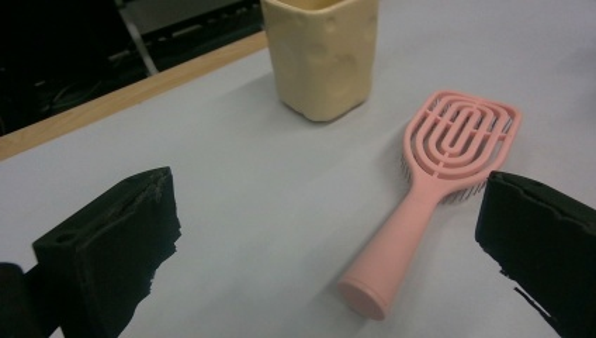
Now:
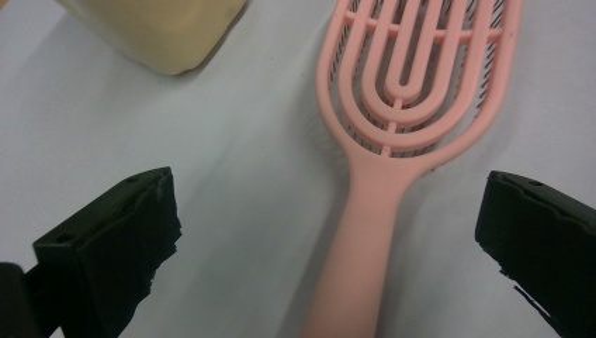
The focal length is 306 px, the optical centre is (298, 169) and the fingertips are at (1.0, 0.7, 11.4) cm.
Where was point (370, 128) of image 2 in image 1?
[429, 162]
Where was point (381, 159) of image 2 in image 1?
[432, 178]
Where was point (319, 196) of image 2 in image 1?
[382, 204]
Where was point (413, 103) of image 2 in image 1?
[455, 156]
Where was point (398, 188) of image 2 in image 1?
[439, 193]
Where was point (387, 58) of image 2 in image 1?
[443, 136]
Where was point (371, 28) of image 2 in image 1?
[438, 120]
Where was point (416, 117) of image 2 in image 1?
[455, 162]
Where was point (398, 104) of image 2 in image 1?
[446, 154]
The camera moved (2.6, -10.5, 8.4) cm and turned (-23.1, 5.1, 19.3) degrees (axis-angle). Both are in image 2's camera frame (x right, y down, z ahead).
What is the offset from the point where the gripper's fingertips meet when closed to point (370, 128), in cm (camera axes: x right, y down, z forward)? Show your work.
In image 1: (429, 162)
Lens distortion: small
Without the rotation = (429, 162) rotated by (23.1, -5.1, -19.3) degrees = (380, -10)
Parallax in y = -10 - 128 = -138 px
Pixels from centre = -10 - 169 = -179 px
Depth = (focal length * move down - pixels from centre * move ahead) / parallax = (306 * (-10.5) - (-179) * 8.4) / (-138) = (-3213 - (-1503.6)) / (-138) = -1709.4 / (-138) = 12.4 cm
Right of the camera = (x - centre x) * depth / focal length = (370 - 298) * 12.4 / 306 = 2.9 cm
Down from the camera = (y - centre y) * depth / focal length = (128 - 169) * 12.4 / 306 = -1.7 cm
From the fingertips = (right, down, depth) - fingertips = (2.9, -1.7, 12.4) - (1.0, 0.7, 11.4) = (1.9, -2.4, 1.0) cm
Is that point where the fingertips would close? no
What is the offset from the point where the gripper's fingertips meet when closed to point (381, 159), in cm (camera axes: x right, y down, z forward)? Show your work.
In image 1: (432, 178)
Lens distortion: small
Without the rotation = (432, 178) rotated by (23.1, -5.1, -19.3) degrees = (386, 8)
Parallax in y = 8 - 159 = -151 px
Pixels from centre = 8 - 169 = -161 px
Depth = (focal length * move down - pixels from centre * move ahead) / parallax = (306 * (-10.5) - (-161) * 8.4) / (-151) = (-3213 - (-1352.4)) / (-151) = -1860.6 / (-151) = 12.3 cm
Right of the camera = (x - centre x) * depth / focal length = (381 - 298) * 12.3 / 306 = 3.3 cm
Down from the camera = (y - centre y) * depth / focal length = (159 - 169) * 12.3 / 306 = -0.4 cm
From the fingertips = (right, down, depth) - fingertips = (3.3, -0.4, 12.3) - (1.0, 0.7, 11.4) = (2.3, -1.1, 0.9) cm
Is that point where the fingertips would close? maybe
